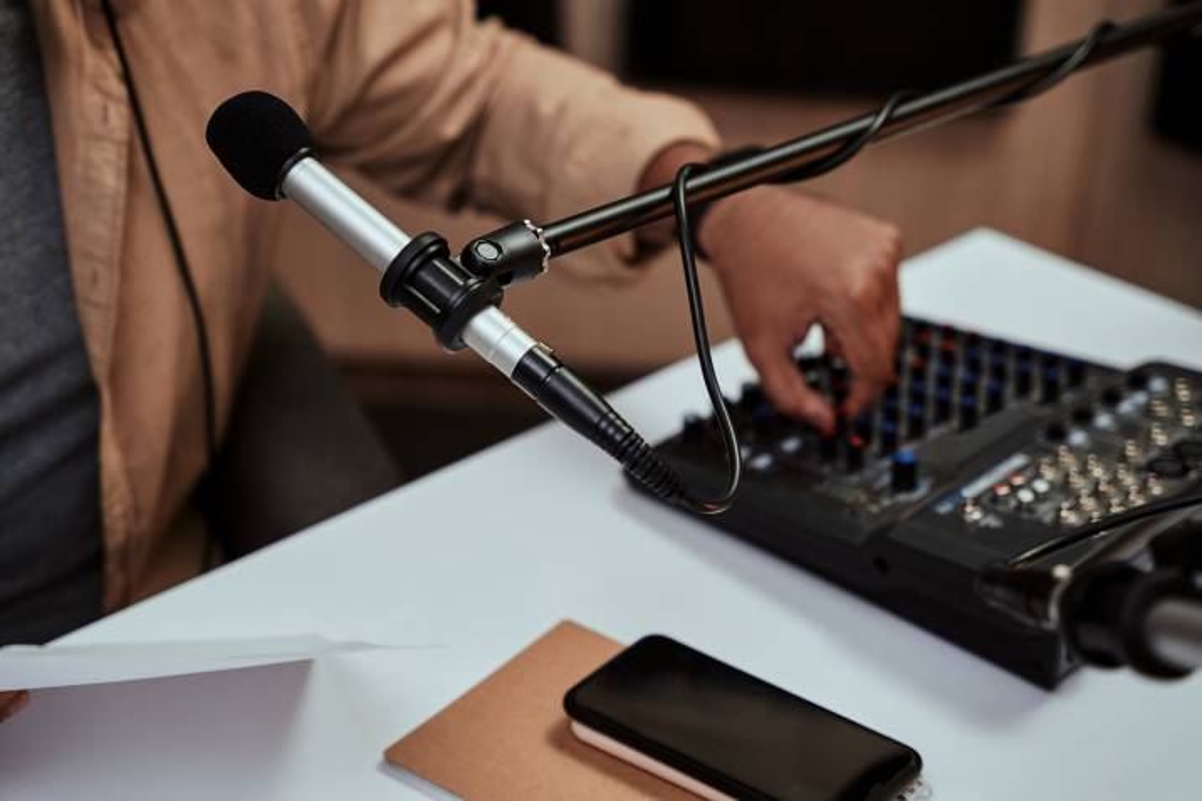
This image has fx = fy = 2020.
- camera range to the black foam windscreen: 85.7 centimeters.
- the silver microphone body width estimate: 1.8 centimeters.
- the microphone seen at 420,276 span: 24.8 centimeters.
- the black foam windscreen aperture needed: 3.9 centimeters.
